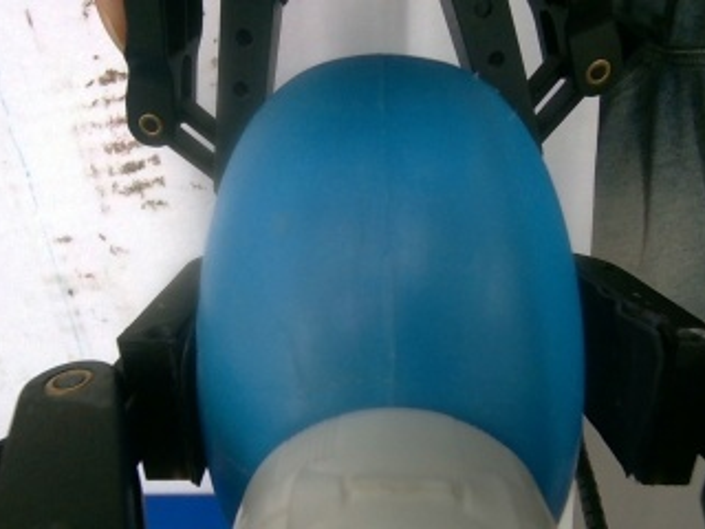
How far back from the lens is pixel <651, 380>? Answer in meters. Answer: Maybe 0.071m.
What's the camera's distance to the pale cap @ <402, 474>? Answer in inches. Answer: That's 2.1in.
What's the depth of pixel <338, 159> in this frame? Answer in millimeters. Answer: 67mm or so.
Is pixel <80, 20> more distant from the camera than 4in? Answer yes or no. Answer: yes
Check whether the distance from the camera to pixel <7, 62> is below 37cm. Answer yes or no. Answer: yes
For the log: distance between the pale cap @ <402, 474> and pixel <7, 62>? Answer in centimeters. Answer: I'd say 29.0cm.
